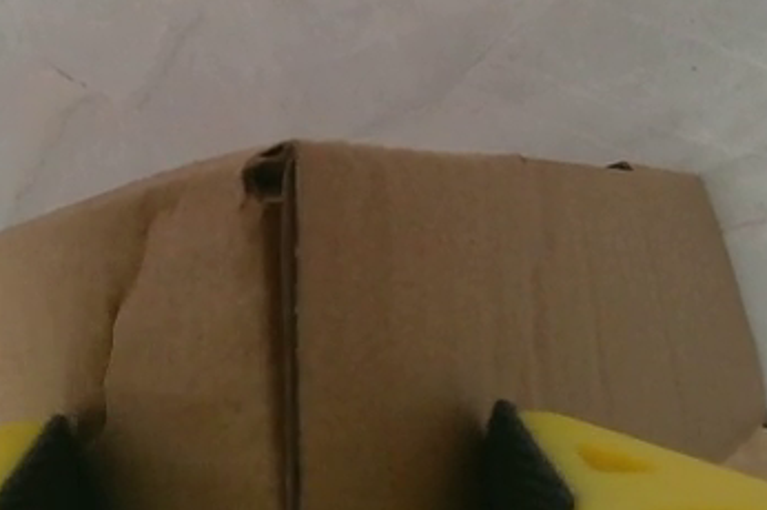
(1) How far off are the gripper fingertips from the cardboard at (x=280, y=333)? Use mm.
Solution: Estimated at 21mm.
